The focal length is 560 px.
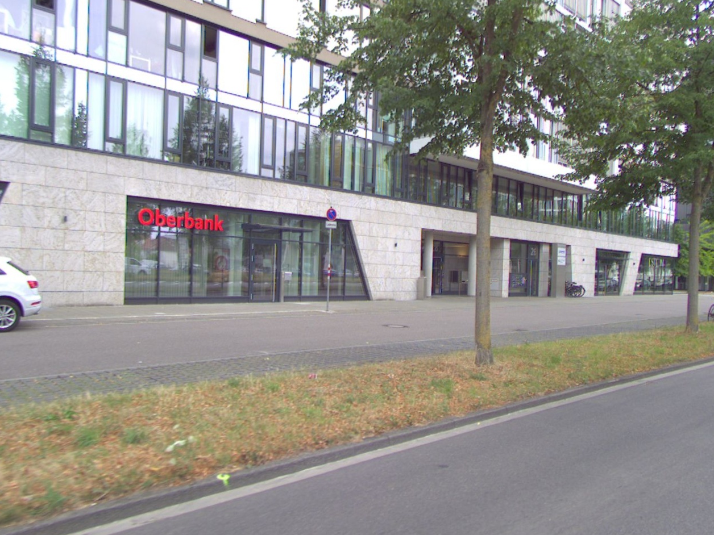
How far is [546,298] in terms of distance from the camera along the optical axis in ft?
107

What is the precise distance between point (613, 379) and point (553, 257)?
31570 millimetres

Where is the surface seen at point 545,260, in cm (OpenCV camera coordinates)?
(1206, -39, 3771)

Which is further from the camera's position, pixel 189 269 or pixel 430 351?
pixel 189 269

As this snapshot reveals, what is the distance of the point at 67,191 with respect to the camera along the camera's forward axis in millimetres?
16448

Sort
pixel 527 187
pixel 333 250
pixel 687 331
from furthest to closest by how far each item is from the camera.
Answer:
1. pixel 527 187
2. pixel 333 250
3. pixel 687 331

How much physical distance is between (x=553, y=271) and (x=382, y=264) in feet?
54.6

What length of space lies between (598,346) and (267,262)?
13.4m

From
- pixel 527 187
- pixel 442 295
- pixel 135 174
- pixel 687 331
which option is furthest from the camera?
pixel 527 187

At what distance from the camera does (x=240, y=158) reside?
74.1 ft

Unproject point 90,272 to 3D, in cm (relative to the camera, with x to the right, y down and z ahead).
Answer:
(-834, 16, 1694)

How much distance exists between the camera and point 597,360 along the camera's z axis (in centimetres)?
948

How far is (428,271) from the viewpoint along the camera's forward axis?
30242 millimetres

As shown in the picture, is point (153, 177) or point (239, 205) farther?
point (239, 205)

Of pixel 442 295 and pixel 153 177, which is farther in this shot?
pixel 442 295

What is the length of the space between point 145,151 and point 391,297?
1309 cm

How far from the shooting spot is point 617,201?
55.3ft

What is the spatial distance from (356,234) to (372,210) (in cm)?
146

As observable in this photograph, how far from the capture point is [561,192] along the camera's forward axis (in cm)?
4133

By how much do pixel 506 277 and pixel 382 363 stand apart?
1072 inches

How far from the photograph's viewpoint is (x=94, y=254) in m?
17.0

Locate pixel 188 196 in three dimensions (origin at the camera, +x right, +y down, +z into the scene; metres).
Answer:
(-5.90, -2.41, 19.31)

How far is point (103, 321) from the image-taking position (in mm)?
13427
